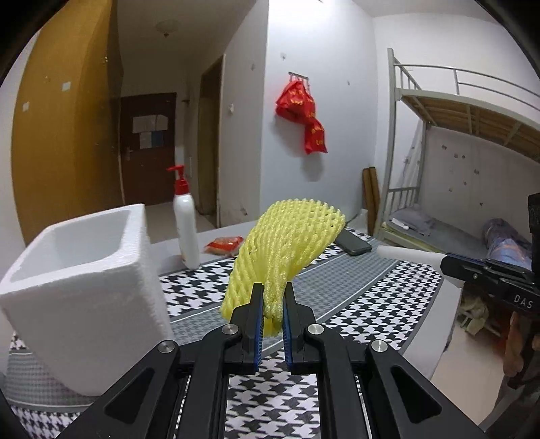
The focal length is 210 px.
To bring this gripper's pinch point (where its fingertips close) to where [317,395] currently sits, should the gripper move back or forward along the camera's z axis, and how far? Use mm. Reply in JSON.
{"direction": "forward", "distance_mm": 42}

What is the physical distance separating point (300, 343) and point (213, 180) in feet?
9.469

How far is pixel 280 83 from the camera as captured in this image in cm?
121.9

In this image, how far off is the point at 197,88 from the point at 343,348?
10.674 feet

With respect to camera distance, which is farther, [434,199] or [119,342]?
[434,199]

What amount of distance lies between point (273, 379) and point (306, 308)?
0.162 metres

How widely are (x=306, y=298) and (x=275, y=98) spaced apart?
141.5 cm

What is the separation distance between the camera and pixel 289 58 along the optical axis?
115.4 cm

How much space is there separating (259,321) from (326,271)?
0.336 metres

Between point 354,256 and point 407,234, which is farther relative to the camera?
point 407,234

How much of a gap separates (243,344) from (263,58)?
1661mm

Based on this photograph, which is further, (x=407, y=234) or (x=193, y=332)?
(x=407, y=234)

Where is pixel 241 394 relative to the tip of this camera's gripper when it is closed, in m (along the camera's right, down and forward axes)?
(-0.032, 0.137, 0.043)

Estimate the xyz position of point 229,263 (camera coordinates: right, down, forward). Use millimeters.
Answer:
(-86, 57, 416)

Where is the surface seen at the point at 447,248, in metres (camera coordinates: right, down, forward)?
(1.231, 0.095, 1.071)

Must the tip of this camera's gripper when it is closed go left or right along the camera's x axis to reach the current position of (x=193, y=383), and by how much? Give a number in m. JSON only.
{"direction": "left", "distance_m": 0.025}

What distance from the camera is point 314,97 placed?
1.417 meters

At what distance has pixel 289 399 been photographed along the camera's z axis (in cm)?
17.0

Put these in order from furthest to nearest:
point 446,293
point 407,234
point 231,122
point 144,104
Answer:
point 144,104 → point 231,122 → point 407,234 → point 446,293

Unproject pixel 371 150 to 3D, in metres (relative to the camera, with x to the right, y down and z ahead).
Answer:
(1.183, -1.003, 2.105)

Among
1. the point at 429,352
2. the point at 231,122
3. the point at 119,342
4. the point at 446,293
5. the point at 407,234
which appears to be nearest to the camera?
the point at 119,342

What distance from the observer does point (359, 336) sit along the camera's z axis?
0.249 metres

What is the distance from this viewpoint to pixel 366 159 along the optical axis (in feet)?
6.893

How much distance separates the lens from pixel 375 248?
497 millimetres

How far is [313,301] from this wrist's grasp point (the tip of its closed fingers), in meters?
0.216

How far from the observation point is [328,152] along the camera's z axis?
5.645 ft

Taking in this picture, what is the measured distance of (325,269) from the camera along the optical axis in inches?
16.04
